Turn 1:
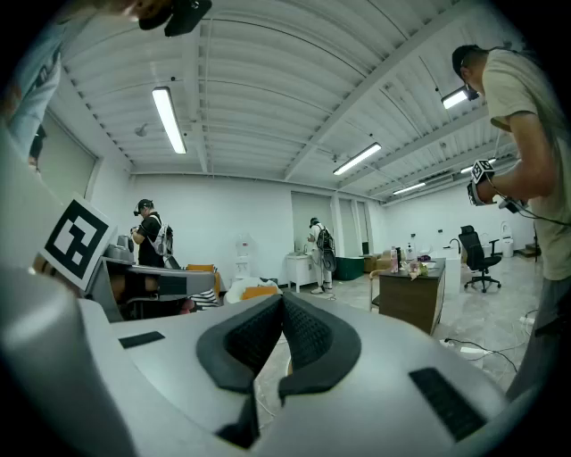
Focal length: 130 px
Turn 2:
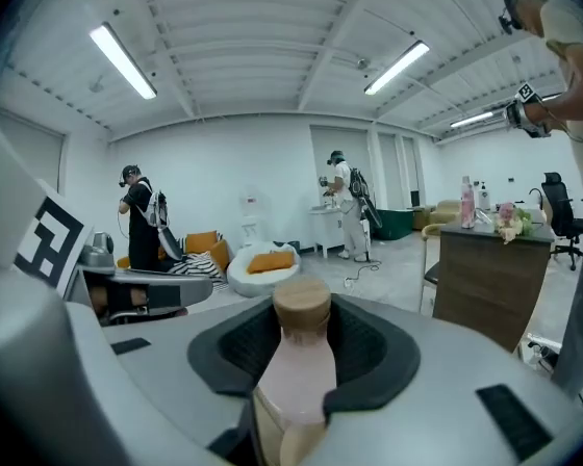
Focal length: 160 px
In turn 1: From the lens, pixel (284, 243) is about 3.25 m away.
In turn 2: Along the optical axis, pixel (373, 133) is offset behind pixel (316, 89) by 0.94 m.
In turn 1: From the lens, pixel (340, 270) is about 3.33 m away.
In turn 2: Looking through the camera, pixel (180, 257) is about 1.85 m away.
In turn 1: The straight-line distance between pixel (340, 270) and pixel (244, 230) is 2.64 m.
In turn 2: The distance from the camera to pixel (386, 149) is 3.20 m.
